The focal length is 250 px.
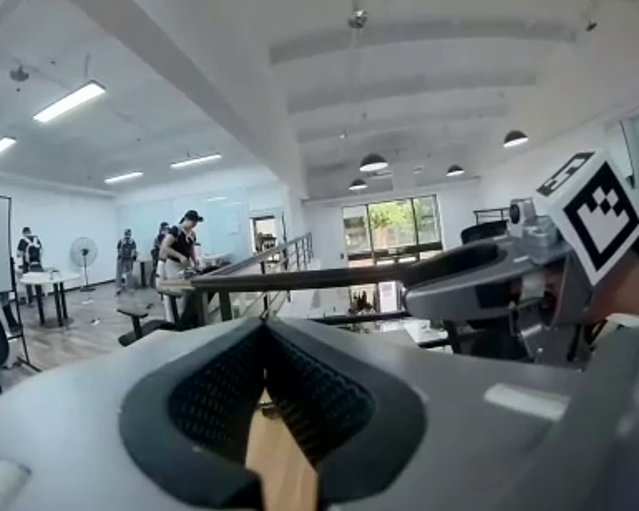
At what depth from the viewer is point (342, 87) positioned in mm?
4392

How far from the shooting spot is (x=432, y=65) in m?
3.96

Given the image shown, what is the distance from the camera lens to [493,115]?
5910mm

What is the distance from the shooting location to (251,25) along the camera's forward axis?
2380 mm

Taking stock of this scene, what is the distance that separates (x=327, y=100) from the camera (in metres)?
4.71

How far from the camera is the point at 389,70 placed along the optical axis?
4020 millimetres

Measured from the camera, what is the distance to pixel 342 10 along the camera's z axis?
95.73 inches

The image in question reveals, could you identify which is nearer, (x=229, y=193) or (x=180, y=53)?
(x=180, y=53)

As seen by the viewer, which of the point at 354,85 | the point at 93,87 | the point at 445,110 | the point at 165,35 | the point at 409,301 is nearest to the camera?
the point at 409,301

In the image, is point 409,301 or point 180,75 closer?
point 409,301

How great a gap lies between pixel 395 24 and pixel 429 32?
60.1cm

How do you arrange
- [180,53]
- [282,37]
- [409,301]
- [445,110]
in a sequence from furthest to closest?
[445,110]
[282,37]
[180,53]
[409,301]

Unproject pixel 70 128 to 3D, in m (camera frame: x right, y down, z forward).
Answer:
(-5.091, -2.417, 3.146)

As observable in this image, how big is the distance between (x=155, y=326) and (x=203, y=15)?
8.440ft

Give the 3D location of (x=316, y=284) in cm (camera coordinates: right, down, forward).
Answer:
(-1.5, 14.0, 122.6)

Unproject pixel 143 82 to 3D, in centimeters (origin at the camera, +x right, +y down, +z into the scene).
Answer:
(-274.8, -269.8, 272.7)

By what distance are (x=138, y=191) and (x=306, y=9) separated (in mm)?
6191

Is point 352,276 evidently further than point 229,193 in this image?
No

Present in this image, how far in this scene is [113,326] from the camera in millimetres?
3229

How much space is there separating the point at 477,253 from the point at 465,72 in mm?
6272

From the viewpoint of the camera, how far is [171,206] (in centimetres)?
581.3

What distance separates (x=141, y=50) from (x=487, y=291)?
5.189ft

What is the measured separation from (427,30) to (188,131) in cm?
532.4
